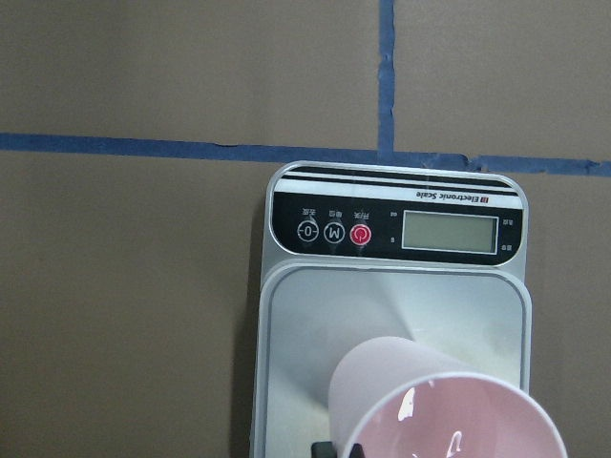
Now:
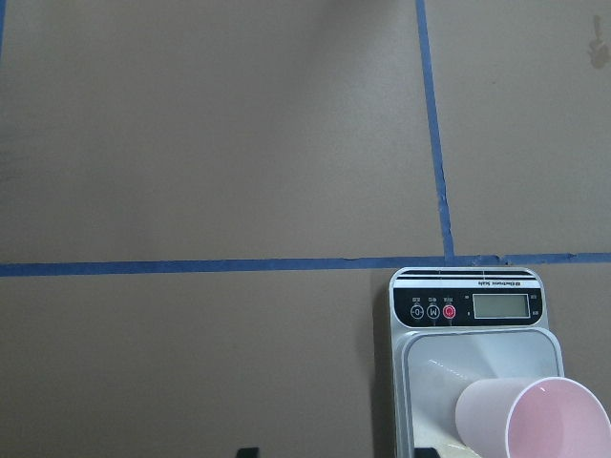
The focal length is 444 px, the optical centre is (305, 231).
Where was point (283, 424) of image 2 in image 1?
[102, 368]
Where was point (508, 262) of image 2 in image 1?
[482, 167]
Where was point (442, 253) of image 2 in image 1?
[374, 145]
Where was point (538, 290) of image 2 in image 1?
[519, 213]
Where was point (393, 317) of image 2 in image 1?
[269, 235]
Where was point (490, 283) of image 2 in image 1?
[436, 196]
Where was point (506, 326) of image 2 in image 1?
[452, 265]
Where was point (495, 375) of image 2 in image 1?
[412, 337]
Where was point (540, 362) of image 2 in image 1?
[495, 324]
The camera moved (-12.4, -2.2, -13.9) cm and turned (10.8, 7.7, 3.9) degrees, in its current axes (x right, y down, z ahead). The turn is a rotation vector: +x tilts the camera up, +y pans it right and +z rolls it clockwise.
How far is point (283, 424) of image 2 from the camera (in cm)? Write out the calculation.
In image 1: (102, 368)
Lens distortion: small
Without the rotation = (102, 368) rotated by (-10.8, -7.7, -3.9) degrees = (17, 501)
Shift in x = 17 - 283 = -266 px
Pixels from centre = 17 - 305 = -288 px
Depth = (focal length * move right - pixels from centre * move ahead) / shift = (444 * (-12.4) - (-288) * (-13.9)) / (-266) = (-5505.6 - 4003.2) / (-266) = -9508.8 / (-266) = 35.7 cm
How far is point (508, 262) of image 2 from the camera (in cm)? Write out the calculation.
In image 1: (482, 167)
Lens distortion: small
Without the rotation = (482, 167) rotated by (-10.8, -7.7, -3.9) degrees = (413, 243)
Shift in x = 413 - 508 = -95 px
Pixels from centre = 413 - 305 = 108 px
Depth = (focal length * move right - pixels from centre * move ahead) / shift = (444 * (-12.4) - 108 * (-13.9)) / (-95) = (-5505.6 - (-1501.2)) / (-95) = -4004.4 / (-95) = 42.2 cm
